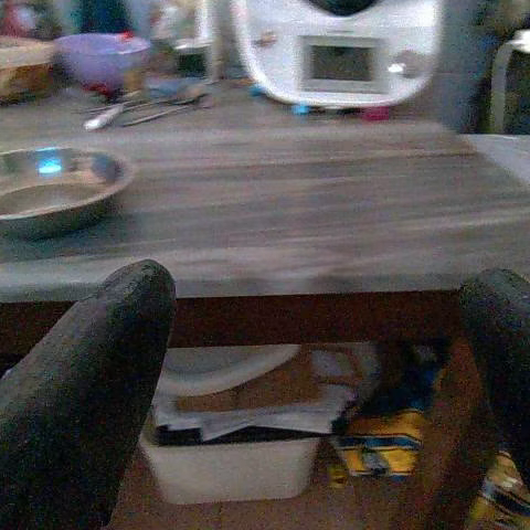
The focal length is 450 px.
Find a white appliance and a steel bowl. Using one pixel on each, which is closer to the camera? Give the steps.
White appliance: pixel (313, 52), depth ≈ 61.3 cm
Steel bowl: pixel (35, 193), depth ≈ 35.4 cm
Compare the depths: 35.4 < 61.3
Answer: steel bowl
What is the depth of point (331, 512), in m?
0.857
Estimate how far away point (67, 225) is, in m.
0.307
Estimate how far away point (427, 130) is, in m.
0.581
